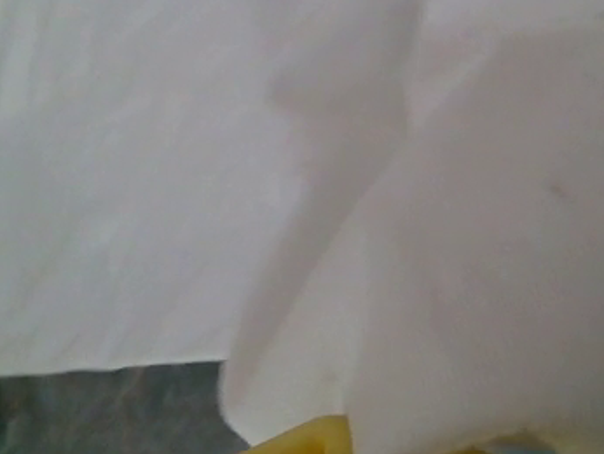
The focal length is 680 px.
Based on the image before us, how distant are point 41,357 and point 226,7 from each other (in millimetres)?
264

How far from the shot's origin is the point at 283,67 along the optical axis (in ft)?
0.765

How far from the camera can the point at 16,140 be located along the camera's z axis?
0.419 metres

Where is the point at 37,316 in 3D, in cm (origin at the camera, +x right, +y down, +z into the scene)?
(-15.6, 5.3, 42.5)

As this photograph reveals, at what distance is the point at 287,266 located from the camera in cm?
23.8

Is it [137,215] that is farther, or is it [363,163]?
[137,215]

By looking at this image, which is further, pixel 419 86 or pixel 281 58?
pixel 281 58

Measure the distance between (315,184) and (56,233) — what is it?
21.5 cm

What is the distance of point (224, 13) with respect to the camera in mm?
254

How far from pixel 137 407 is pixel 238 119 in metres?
0.170

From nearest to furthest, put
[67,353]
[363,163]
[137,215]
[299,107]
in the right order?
[363,163], [299,107], [137,215], [67,353]

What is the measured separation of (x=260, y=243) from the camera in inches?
9.91

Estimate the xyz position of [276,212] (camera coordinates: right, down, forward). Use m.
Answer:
(-0.008, -0.006, 0.244)

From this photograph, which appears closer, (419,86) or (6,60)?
(419,86)

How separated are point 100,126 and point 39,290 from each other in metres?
0.131

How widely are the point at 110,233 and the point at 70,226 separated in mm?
47

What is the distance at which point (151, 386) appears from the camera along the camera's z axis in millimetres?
336

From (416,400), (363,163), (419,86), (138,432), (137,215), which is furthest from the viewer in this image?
(138,432)

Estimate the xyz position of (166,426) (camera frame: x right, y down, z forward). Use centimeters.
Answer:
(-6.2, 9.3, 32.9)

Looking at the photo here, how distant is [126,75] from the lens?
12.35 inches

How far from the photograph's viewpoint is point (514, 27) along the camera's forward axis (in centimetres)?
15.0

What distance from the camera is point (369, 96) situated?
0.206 meters

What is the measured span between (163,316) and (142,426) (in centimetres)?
6.9
